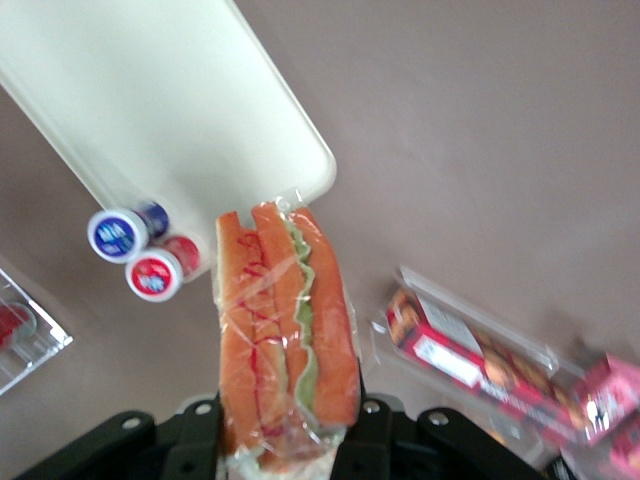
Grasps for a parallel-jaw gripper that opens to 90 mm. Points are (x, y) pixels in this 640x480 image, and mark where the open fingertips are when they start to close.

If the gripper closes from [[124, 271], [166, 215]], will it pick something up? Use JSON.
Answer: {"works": true}

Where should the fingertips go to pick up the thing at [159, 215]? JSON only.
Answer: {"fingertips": [[116, 269], [175, 228]]}

